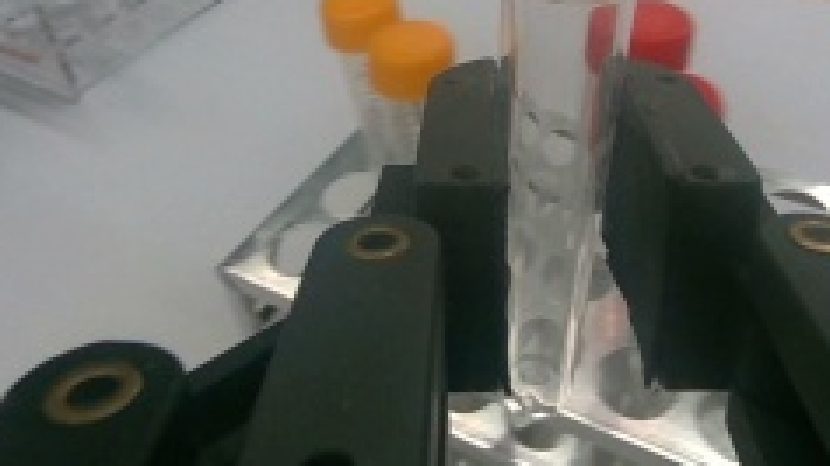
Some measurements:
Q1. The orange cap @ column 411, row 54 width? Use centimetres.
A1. 2 cm.

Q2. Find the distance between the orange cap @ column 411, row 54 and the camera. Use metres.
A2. 0.18 m.

